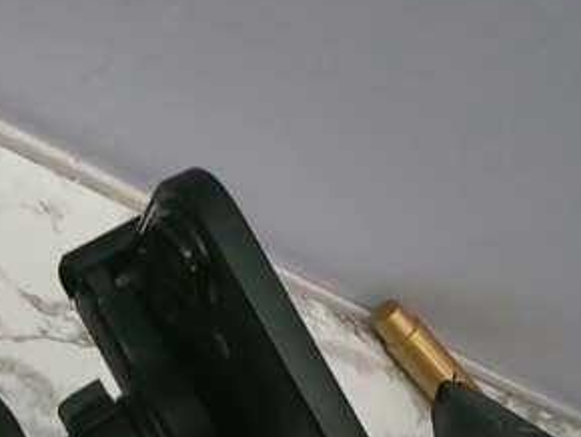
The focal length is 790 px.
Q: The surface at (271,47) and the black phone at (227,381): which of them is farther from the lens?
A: The surface at (271,47)
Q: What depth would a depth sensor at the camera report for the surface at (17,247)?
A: 38.6 centimetres
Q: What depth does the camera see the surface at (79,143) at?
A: 42.3 centimetres
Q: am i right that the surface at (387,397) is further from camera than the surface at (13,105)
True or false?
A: True
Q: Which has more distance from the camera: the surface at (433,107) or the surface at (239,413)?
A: The surface at (433,107)
